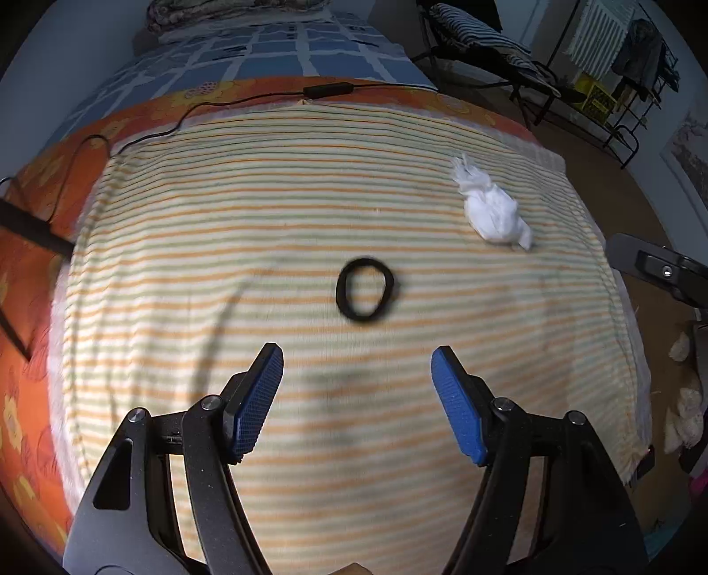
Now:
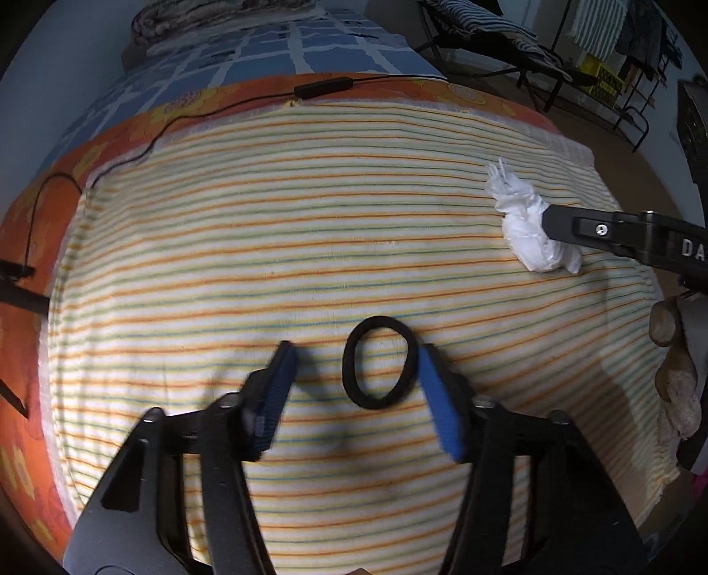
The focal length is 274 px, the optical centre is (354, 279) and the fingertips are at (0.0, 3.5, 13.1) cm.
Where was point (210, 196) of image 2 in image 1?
[236, 167]
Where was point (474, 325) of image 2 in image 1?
[438, 274]
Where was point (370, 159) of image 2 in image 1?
[363, 150]
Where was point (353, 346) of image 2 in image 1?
[344, 277]
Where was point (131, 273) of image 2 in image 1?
[164, 220]
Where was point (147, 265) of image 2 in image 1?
[180, 215]
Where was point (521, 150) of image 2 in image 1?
[493, 153]
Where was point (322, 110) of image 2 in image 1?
[328, 109]
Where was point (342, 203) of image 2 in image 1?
[340, 180]
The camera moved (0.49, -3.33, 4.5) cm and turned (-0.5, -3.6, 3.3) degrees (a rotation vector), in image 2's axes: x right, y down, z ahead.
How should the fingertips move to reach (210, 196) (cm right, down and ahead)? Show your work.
Match in image 1: (236, 167)
Lens distortion: large, but it has little effect on this depth
With the camera's turn undone = (236, 167) rotated by (0.5, 3.6, -3.3) degrees = (249, 173)
Shift in x = 249 - 210 = 39 px
Pixels from centre = 249 - 354 = -105 px
Depth = (focal length × move right - pixels from centre × move ahead) / shift = (274 × 0.49 - (-105) × 4.5) / 39 = (134.26 - (-472.5)) / 39 = 606.76 / 39 = 15.6 cm
Right of the camera ≈ -9.5 cm
Down from the camera ≈ -5.5 cm
Offset = (right, down, depth) - fingertips = (-9.5, -5.5, 15.6) - (0.0, 3.5, 13.1) = (-9.5, -9.0, 2.5) cm
If I closed now, would that point be between the fingertips? no
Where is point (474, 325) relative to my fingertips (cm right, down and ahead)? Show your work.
Match in image 1: (438, 274)
Lens distortion: too large to triangulate
Estimated depth ≈ 13.4 cm
Right of the camera ≈ 6.4 cm
Down from the camera ≈ 2.4 cm
Offset = (right, down, depth) - fingertips = (6.4, 2.4, 13.4) - (0.0, 3.5, 13.1) = (6.4, -1.1, 0.3) cm
If I closed now, would that point be between the fingertips? no
